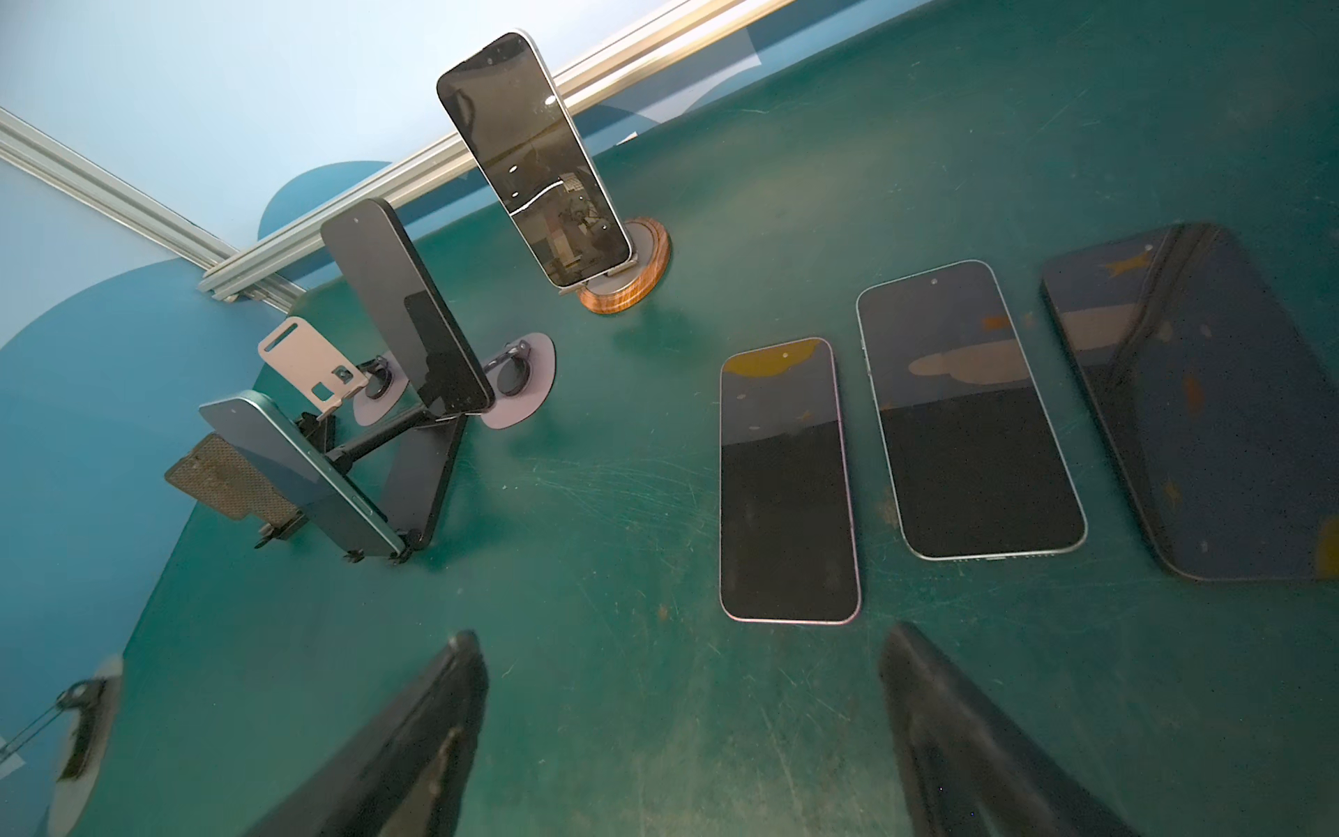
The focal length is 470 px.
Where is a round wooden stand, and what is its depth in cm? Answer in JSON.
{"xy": [639, 284], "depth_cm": 37.7}
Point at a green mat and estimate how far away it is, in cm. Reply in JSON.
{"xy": [635, 524], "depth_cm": 29.4}
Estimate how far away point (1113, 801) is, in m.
0.16
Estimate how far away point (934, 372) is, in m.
0.25
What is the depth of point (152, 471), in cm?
56.7
